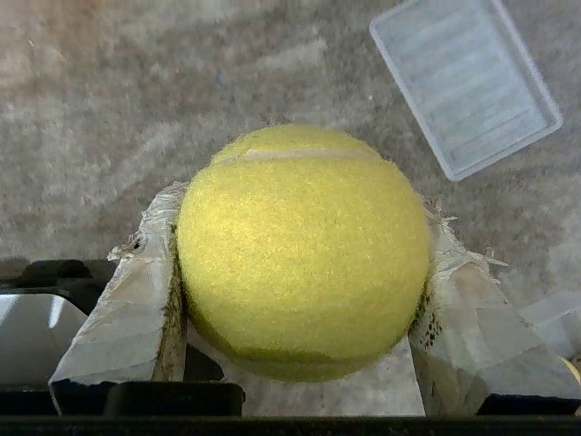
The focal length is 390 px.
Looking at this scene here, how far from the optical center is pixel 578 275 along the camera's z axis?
611 mm

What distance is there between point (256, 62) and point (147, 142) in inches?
8.28

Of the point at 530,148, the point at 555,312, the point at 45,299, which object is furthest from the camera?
the point at 530,148

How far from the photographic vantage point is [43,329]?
351 millimetres

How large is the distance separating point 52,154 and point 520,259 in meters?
0.747

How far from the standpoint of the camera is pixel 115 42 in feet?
1.942

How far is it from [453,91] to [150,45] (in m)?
0.470

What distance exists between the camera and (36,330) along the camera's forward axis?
1.151ft

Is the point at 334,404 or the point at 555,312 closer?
the point at 555,312

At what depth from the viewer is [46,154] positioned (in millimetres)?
595

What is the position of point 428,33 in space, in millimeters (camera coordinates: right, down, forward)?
(205, -276, 597)

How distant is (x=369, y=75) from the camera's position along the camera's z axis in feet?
1.963

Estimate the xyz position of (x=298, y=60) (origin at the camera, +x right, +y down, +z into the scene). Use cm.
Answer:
(1.0, -24.1, 59.6)

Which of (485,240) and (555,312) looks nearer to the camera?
(555,312)

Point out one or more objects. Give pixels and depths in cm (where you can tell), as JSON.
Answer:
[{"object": "fuzzy yellow-green tennis ball", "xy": [303, 255]}, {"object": "lid", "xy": [466, 85], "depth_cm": 60.0}]

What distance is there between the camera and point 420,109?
0.600 meters

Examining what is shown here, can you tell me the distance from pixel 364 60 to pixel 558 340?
51.1 cm

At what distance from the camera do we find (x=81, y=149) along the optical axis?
59.6cm
